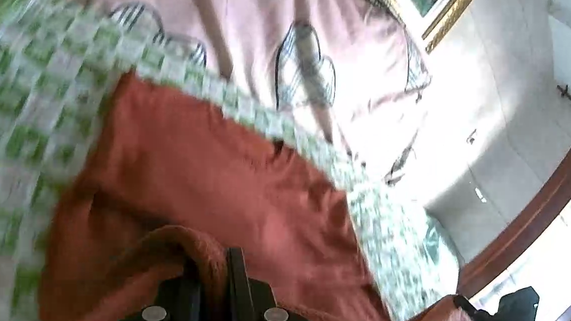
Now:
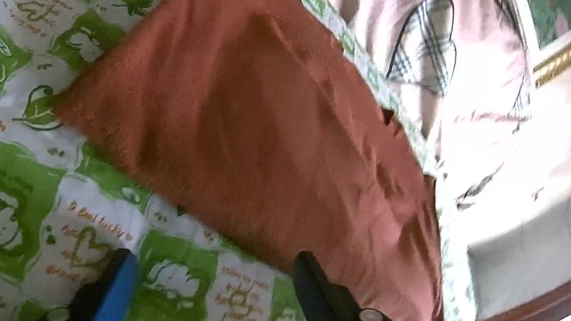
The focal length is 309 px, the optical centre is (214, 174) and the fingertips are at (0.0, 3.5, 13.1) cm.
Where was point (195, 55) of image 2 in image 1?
[108, 182]
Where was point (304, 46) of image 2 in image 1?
[192, 124]
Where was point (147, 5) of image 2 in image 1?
[71, 155]
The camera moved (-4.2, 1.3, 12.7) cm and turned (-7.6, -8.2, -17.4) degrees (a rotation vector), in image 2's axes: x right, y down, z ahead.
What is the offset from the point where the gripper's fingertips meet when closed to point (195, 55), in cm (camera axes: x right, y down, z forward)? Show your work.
In image 1: (108, 182)
Lens distortion: too large to triangulate
Depth ~ 17.2 cm
Right of the camera ~ -1.1 cm
Down from the camera ~ -7.0 cm
From the fingertips = (right, down, depth) - fingertips = (-1.1, -7.0, 17.2) - (0.0, 3.5, 13.1) = (-1.1, -10.5, 4.1) cm
Between the fingers? no
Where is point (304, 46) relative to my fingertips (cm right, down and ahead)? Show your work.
In image 1: (192, 124)
Lens distortion: too large to triangulate
Depth ~ 28.6 cm
Right of the camera ~ 9.2 cm
Down from the camera ~ -13.0 cm
From the fingertips = (right, down, depth) - fingertips = (9.2, -13.0, 28.6) - (0.0, 3.5, 13.1) = (9.2, -16.5, 15.5) cm
Between the fingers? no
